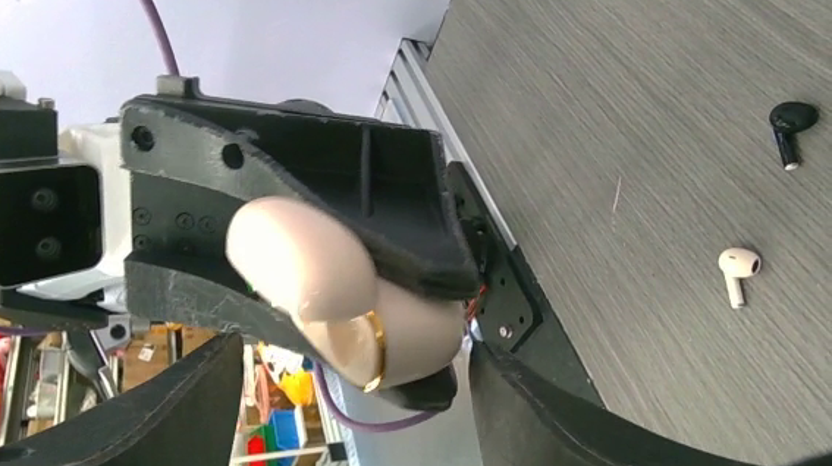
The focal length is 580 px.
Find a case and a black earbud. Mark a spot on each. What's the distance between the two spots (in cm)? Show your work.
Case: pixel (335, 295), depth ≈ 11.3 cm
Black earbud: pixel (790, 126), depth ≈ 27.0 cm
Offset in the image plane ≈ 22.1 cm
Depth offset = 27.0 − 11.3 = 15.7 cm
Total distance = √(offset in the image plane² + depth offset²) = √(22.1² + 15.7²) = 27.1 cm
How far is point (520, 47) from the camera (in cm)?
47.8
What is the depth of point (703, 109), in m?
0.320
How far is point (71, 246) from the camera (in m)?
0.208
